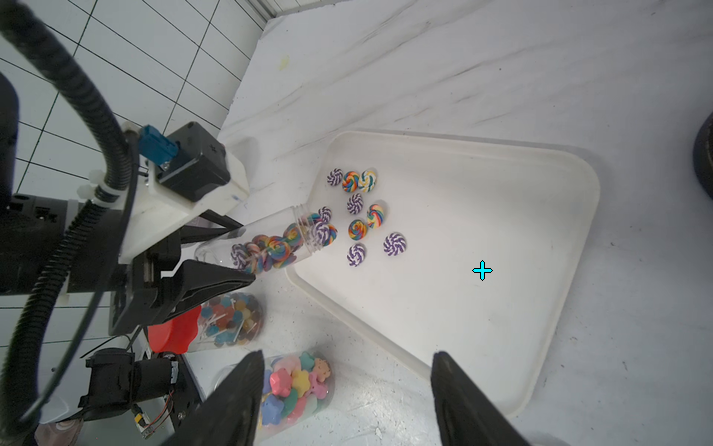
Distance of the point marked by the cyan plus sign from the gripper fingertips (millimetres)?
190 mm
